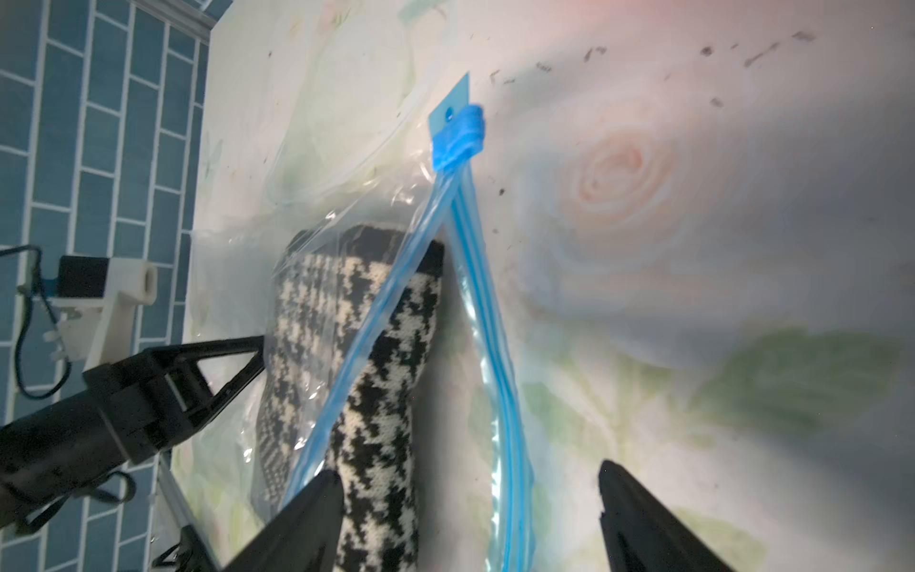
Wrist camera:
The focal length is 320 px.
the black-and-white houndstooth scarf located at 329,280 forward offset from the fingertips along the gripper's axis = 107 millimetres
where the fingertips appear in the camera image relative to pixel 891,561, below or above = above
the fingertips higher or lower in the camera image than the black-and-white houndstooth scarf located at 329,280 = lower
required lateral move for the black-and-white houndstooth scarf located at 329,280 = left
